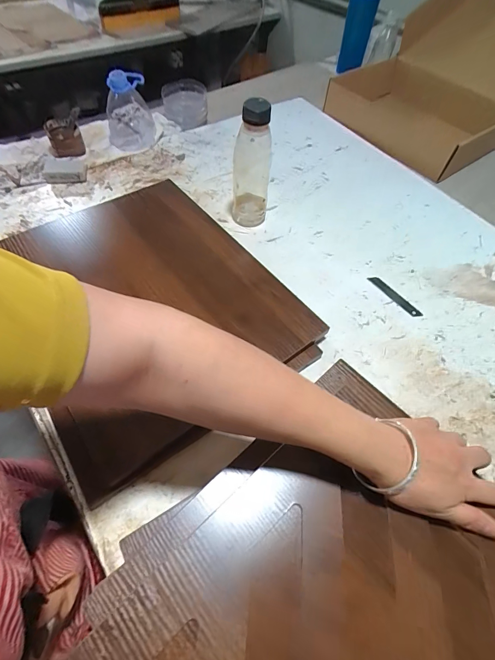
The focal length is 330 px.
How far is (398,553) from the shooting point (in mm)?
282

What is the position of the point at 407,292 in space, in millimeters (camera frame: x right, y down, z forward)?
(267, -63, 559)

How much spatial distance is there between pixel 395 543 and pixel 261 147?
0.55 meters

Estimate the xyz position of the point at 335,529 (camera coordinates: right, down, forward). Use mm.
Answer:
(77, 173, 290)

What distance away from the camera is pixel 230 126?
35.08 inches

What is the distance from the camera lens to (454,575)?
27.7cm

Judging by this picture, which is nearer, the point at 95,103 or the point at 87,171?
the point at 87,171

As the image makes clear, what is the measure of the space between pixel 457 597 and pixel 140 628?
0.25 meters

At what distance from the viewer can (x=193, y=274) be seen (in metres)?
0.52

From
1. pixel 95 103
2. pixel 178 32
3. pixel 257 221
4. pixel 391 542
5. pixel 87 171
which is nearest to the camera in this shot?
pixel 391 542

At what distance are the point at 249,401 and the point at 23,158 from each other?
2.642ft

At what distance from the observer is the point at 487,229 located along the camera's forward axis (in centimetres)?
64.9

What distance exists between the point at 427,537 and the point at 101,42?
1.74 m

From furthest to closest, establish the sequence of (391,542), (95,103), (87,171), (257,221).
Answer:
(95,103) → (87,171) → (257,221) → (391,542)

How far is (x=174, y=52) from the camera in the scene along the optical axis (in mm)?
1466

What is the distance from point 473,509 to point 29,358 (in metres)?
0.35

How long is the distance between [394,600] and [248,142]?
60.0 cm

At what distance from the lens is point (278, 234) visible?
0.62 meters

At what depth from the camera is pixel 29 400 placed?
7.29 inches

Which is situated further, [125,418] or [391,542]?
[125,418]

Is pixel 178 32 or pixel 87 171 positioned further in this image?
pixel 178 32

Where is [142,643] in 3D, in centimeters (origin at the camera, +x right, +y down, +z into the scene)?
(-7.5, 22.4, 23.9)

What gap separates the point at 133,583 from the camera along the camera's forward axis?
26.6cm
